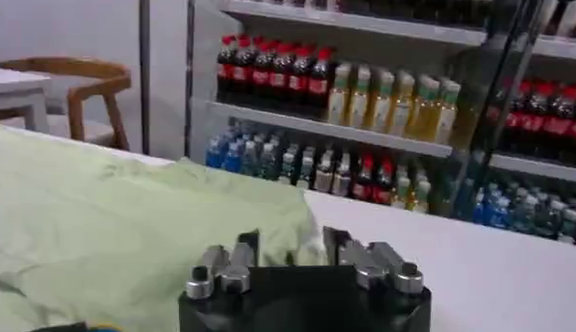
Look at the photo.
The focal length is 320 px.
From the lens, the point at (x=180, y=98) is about 185.9 centimetres away.
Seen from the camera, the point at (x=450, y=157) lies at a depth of 107.0 centimetres.
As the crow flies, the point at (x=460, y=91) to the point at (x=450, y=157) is 22.3 centimetres.
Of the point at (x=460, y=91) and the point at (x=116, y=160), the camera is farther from the point at (x=460, y=91).
